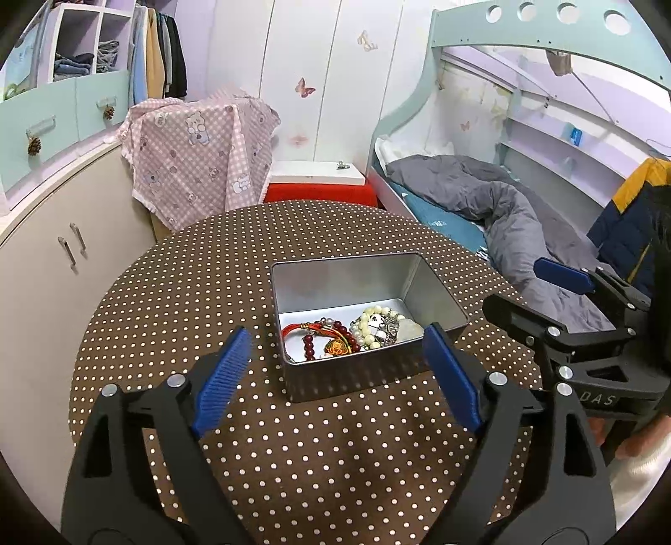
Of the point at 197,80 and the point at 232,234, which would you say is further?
the point at 197,80

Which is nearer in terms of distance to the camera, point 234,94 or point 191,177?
point 191,177

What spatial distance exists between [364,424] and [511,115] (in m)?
2.344

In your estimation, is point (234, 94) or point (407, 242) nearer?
point (407, 242)

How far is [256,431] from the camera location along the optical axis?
0.155 meters

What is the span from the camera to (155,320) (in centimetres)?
21.2

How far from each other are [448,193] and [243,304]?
1.200 m

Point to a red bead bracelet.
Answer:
(309, 347)

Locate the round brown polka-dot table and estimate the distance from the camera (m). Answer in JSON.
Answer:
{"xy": [176, 289], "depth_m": 0.249}

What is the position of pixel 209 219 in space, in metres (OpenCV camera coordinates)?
(-0.199, -0.061, 0.366)

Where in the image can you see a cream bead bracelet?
(371, 325)

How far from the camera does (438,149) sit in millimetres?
1702

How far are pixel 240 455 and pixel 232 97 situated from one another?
4.473 ft

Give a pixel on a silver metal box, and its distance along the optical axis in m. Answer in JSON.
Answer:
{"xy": [436, 300], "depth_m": 0.222}

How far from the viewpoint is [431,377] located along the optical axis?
21.1cm

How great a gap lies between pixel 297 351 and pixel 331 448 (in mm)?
91

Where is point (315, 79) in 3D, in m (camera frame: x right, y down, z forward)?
(-0.129, -1.094, 1.305)

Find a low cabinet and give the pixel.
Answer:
(46, 247)

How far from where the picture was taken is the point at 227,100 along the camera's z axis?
87.7cm

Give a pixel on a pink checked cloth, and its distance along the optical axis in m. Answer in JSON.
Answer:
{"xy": [197, 155], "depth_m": 0.809}

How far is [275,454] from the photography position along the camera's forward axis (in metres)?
0.144

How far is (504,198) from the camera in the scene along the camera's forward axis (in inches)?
37.05

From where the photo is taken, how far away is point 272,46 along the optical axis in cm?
110.9
